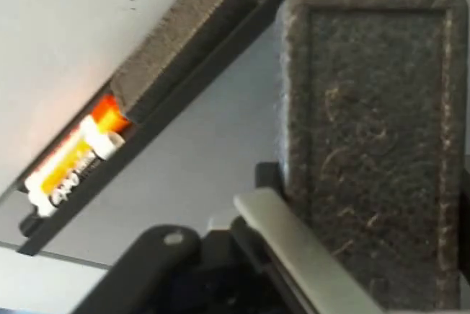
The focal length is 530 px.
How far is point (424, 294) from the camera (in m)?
0.14
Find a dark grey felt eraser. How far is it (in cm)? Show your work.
Location: (372, 39)
Endpoints: (279, 147), (463, 149)
Size in pixels = √((463 - 279)² + (149 - 147)²) = 184 px
Physical size ≈ 4.9 cm
Depth = focal length × physical size / size in pixels = 530 × 4.9 / 184 = 14.1 cm
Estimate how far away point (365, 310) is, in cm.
8.4
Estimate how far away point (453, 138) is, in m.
0.14
